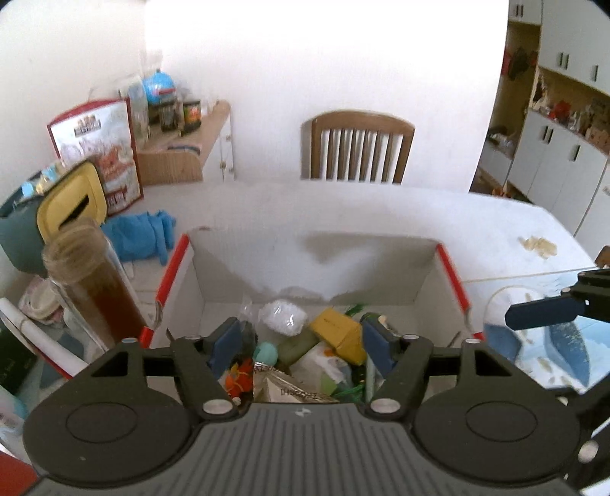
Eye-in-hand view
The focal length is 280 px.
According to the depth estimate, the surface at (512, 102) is two hundred eleven centimetres from the camera.
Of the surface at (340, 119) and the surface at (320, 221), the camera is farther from the surface at (340, 119).
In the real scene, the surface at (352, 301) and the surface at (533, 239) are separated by fifty-one centimetres, point to point.
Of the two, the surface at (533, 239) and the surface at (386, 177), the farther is the surface at (386, 177).
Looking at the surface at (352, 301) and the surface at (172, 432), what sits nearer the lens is the surface at (172, 432).
